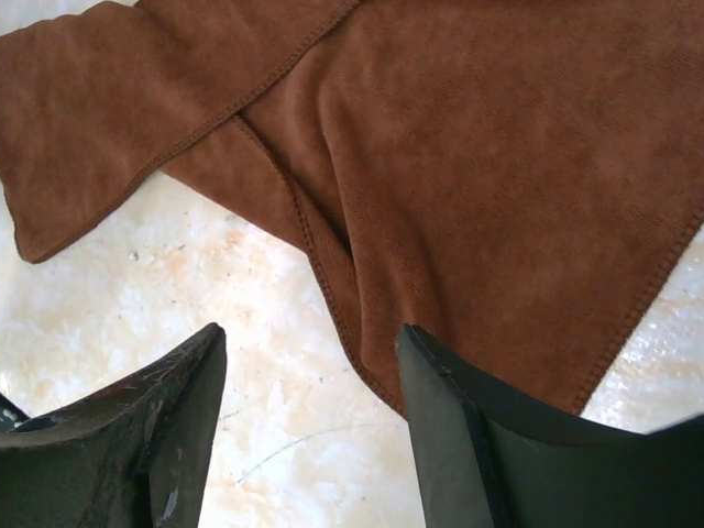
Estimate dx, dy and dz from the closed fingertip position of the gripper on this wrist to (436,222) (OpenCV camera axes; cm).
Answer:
(5.7, -4.4, 11.3)

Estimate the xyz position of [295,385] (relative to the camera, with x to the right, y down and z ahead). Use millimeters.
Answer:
(-35, 74, 289)

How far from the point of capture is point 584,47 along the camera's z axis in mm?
238

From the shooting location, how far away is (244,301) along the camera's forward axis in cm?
30.1

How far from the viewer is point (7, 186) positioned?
1.222 ft

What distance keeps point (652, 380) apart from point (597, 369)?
23 mm

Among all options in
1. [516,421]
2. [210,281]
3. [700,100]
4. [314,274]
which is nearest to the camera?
[516,421]

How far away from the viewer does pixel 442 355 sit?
0.375ft

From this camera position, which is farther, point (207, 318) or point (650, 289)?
point (207, 318)

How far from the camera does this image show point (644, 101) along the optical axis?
23.0 cm

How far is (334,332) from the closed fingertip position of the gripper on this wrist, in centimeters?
13.4

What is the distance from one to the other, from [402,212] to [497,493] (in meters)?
0.208

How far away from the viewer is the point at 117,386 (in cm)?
9.2

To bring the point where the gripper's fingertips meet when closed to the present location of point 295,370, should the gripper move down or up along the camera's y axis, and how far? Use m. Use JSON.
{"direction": "down", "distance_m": 0.043}

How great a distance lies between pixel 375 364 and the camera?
27.1 centimetres

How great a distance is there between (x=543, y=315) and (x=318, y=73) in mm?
186

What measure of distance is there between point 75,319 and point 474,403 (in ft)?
1.161

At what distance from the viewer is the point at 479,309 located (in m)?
0.254

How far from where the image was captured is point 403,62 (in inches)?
10.51

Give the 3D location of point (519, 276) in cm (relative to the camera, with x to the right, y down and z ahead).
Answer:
(8.6, 0.6, 24.7)

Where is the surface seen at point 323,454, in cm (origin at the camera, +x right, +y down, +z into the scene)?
(-1.7, 11.4, 28.3)

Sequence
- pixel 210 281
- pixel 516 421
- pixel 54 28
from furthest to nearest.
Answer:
1. pixel 54 28
2. pixel 210 281
3. pixel 516 421

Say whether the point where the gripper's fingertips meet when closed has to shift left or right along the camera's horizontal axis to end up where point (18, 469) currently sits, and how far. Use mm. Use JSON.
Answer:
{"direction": "left", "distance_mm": 21}

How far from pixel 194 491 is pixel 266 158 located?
0.222m

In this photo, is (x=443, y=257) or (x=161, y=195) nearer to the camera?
(x=443, y=257)

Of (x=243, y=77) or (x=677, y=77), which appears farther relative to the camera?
(x=243, y=77)

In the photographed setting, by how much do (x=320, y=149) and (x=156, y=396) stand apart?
0.722 ft
